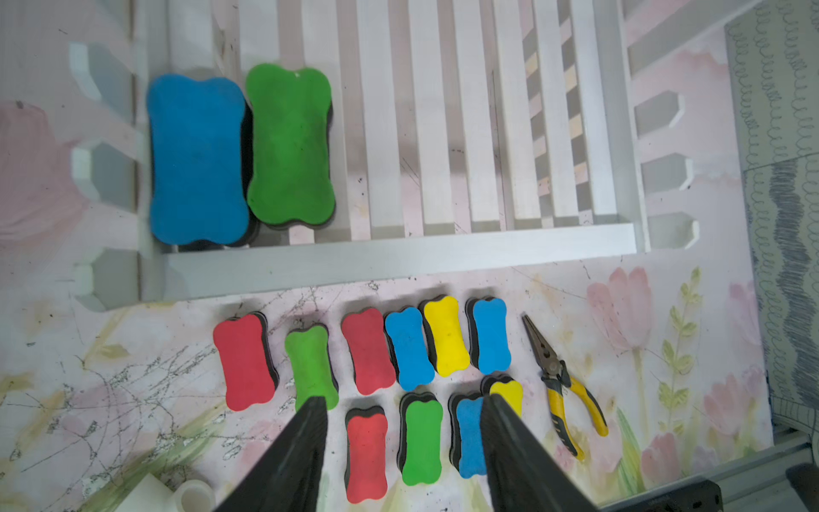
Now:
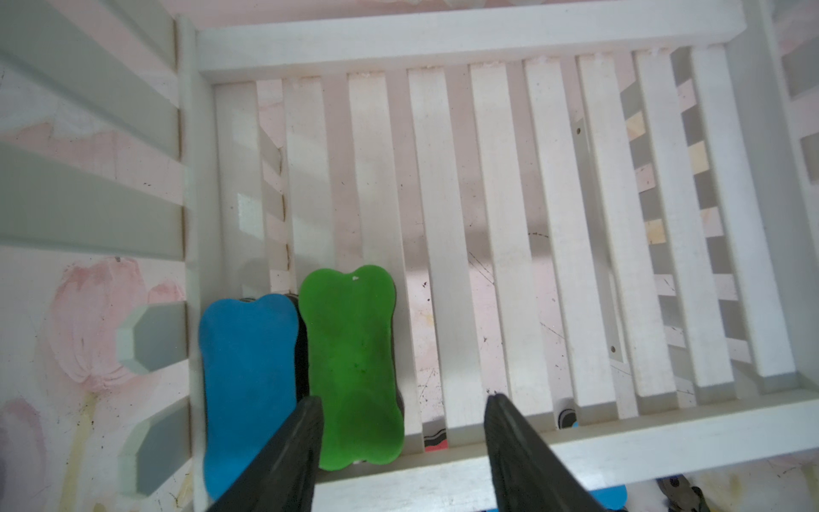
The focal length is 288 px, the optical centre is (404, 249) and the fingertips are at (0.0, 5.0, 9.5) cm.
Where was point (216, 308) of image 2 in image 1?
[164, 80]
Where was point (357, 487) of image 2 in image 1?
[296, 251]
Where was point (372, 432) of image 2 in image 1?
[306, 196]
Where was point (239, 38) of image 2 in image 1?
out of view
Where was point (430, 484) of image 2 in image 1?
[355, 253]
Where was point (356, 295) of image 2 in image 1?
[297, 89]
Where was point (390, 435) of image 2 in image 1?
[322, 199]
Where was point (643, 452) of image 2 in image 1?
[514, 246]
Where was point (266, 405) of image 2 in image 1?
[212, 166]
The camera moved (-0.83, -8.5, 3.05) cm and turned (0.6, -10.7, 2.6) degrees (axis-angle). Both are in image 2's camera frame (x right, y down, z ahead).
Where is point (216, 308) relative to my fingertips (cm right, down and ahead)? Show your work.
In image 1: (164, 80)
Lens distortion: small
Corrected for the turn = (164, 80) rotated by (-0.6, 10.7, -2.6) degrees = (239, 113)
Shift in y = 113 − 308 = -195 px
Pixels from centre = 113 − 249 = -136 px
Depth = (focal length × move down − pixels from centre × move ahead) / shift = (288 × (-8.5) − (-136) × 3.05) / (-195) = (-2448 − (-414.8)) / (-195) = -2033.2 / (-195) = 10.4 cm
Right of the camera ≈ -6.8 cm
Down from the camera ≈ 2.0 cm
From the fingertips = (right, down, depth) − fingertips = (-6.8, 2.0, 10.4) − (0.0, 5.0, 9.5) = (-6.8, -3.0, 0.9) cm
Between the fingers? no
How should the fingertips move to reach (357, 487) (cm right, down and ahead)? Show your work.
In image 1: (296, 251)
Lens distortion: small
Corrected for the turn = (296, 251) rotated by (-0.6, 10.7, -2.6) degrees = (354, 257)
Shift in y = 257 − 487 = -230 px
Pixels from centre = 257 − 249 = 8 px
Depth = (focal length × move down − pixels from centre × move ahead) / shift = (288 × (-8.5) − 8 × 3.05) / (-230) = (-2448 − 24.4) / (-230) = -2472.4 / (-230) = 10.7 cm
Right of the camera ≈ -1.7 cm
Down from the camera ≈ 8.3 cm
From the fingertips = (right, down, depth) − fingertips = (-1.7, 8.3, 10.7) − (0.0, 5.0, 9.5) = (-1.7, 3.3, 1.2) cm
Between the fingers? no
